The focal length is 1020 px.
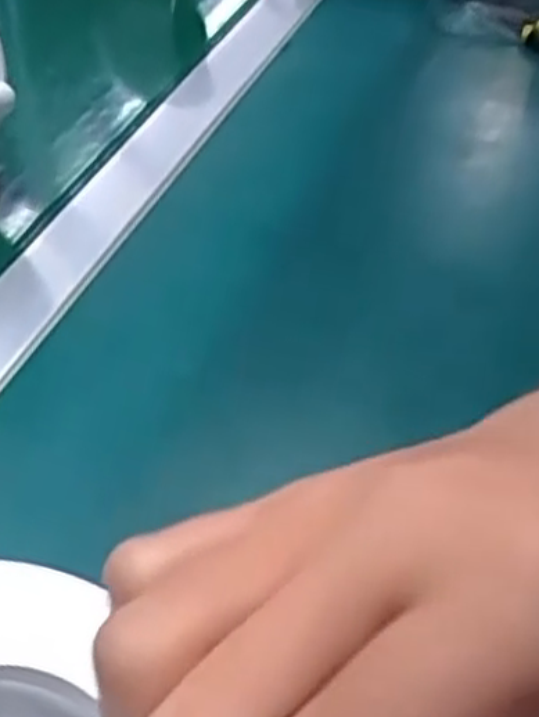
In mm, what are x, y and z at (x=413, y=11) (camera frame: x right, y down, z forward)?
(108, -262, 777)

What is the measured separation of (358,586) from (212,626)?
0.066 feet

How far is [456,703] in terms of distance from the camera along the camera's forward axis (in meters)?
0.119

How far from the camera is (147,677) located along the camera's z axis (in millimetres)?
130

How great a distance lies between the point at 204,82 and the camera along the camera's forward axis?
2.890ft

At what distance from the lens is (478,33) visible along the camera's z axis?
72.6cm

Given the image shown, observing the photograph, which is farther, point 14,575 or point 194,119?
point 194,119

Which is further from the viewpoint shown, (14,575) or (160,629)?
(14,575)

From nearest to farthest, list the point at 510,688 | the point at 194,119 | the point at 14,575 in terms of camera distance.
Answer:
the point at 510,688 < the point at 14,575 < the point at 194,119

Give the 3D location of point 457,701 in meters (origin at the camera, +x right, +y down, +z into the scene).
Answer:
(0.022, 0.040, 0.119)

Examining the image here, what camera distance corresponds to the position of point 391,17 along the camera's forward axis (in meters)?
0.775

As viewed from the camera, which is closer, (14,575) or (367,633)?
(367,633)

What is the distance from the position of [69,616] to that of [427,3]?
678 mm

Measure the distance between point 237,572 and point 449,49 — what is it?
0.651 meters

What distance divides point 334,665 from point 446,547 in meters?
0.021

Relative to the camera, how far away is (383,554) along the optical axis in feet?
0.432

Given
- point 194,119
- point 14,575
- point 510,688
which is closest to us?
point 510,688

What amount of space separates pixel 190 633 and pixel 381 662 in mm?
26

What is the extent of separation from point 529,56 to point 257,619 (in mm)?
661

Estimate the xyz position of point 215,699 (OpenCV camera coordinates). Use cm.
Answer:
(-0.7, 4.2, 12.6)

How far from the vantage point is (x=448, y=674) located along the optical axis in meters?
0.121

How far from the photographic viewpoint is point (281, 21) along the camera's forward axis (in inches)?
33.46

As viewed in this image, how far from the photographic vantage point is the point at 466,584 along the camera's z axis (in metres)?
0.126
